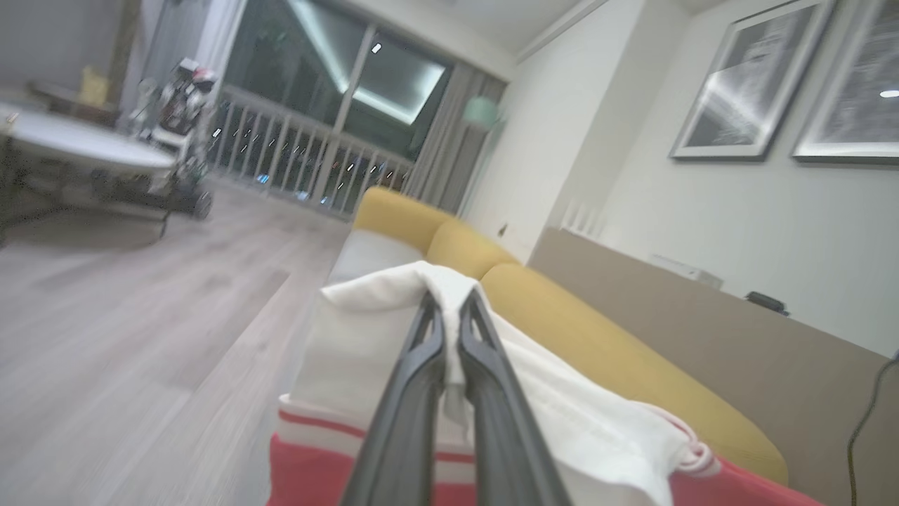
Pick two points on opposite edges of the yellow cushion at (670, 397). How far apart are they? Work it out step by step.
Real size ~ 108.5 cm
Edges: (487, 273), (787, 476)
Size in pixels = sqrt((787 - 487)**2 + (476 - 273)**2) = 362 px
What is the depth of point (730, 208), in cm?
118.0
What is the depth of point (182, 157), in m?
2.178
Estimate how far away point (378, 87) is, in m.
3.544
